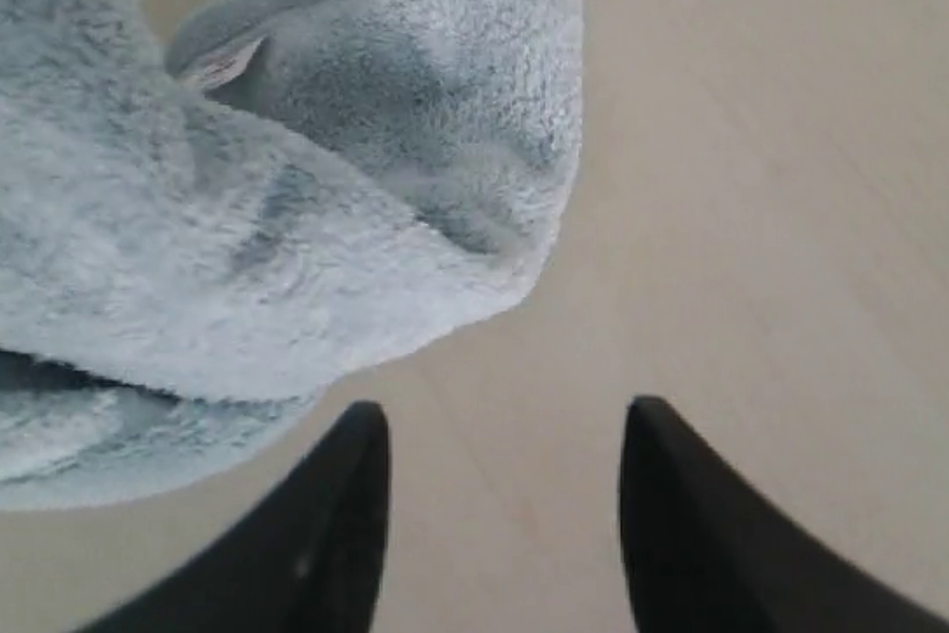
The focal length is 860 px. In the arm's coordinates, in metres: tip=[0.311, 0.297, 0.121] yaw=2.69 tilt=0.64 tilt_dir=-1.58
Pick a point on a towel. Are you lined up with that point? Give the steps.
Towel: at (359, 133)
Where the gripper would land if lowered vertically: (634, 444)
Error right in the image ≈ -0.054 m
Error up in the image ≈ 0.072 m
Image right, in the arm's axes = (cos(yaw), sin(yaw)) = (cos(2.69), sin(2.69)) = (-0.900, 0.436)
Image up, in the arm's axes = (-sin(yaw), cos(yaw)) = (-0.436, -0.900)
Move = error right × image right + error up × image up = -0.054 × (-0.900, 0.436) + 0.072 × (-0.436, -0.900) = (0.017, -0.088) m
Target = tip + move = (0.311, 0.297) + (0.017, -0.088) = (0.328, 0.209) m
Length of the move = √(0.017² + (-0.088)²) = 0.090 m
Lined up (within 0.02 m)? 0.090 ≥ 0.02, so no
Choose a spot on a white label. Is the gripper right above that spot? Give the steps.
White label: at (222, 63)
Where the gripper would land if lowered vertically: (634, 444)
Error right in the image ≈ -0.090 m
Error up in the image ≈ 0.091 m
Image right, in the arm's axes = (cos(yaw), sin(yaw)) = (cos(2.69), sin(2.69)) = (-0.900, 0.436)
Image up, in the arm's axes = (-sin(yaw), cos(yaw)) = (-0.436, -0.900)
Move = error right × image right + error up × image up = -0.090 × (-0.900, 0.436) + 0.091 × (-0.436, -0.900) = (0.041, -0.121) m
Target = tip + move = (0.311, 0.297) + (0.041, -0.121) = (0.352, 0.176) m
Length of the move = √(0.041² + (-0.121)²) = 0.128 m
Lined up (within 0.02 m)? 0.128 ≥ 0.02, so no
